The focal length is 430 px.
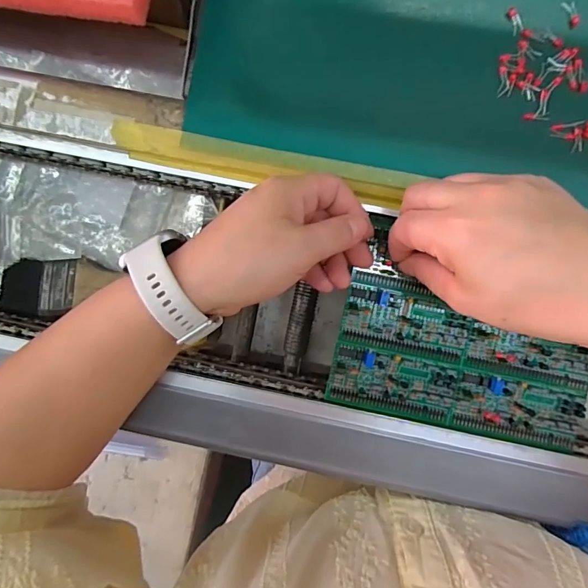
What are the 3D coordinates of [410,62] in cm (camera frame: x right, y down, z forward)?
(7.3, -14.9, 27.6)

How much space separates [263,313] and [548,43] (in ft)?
0.924

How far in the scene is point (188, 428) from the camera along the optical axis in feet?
0.937

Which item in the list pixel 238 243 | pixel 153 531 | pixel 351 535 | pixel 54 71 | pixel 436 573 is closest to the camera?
pixel 238 243

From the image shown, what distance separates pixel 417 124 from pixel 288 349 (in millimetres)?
196

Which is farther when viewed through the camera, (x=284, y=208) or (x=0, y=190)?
(x=0, y=190)

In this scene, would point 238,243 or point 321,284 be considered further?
point 321,284

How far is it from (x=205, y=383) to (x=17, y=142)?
20.7cm

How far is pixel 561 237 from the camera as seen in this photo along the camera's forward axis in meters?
0.202

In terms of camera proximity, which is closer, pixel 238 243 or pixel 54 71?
pixel 238 243

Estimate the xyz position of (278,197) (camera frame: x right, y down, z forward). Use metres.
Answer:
(-0.009, -0.052, 0.228)

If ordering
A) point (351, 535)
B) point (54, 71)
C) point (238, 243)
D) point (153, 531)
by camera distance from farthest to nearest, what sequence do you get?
point (153, 531), point (54, 71), point (351, 535), point (238, 243)

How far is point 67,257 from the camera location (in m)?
0.360

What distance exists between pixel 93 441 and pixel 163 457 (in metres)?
0.299

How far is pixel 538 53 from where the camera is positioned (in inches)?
10.65

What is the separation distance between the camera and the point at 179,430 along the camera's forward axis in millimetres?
285

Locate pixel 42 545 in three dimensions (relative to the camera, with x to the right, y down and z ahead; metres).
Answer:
(-0.132, 0.131, 0.219)

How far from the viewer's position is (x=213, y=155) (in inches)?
10.60

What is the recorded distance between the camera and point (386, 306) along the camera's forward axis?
29.2 centimetres

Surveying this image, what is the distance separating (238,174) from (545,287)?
18.4 centimetres

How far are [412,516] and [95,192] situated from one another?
34.1cm

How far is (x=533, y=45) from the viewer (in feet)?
0.888

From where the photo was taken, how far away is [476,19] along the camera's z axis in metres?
0.271
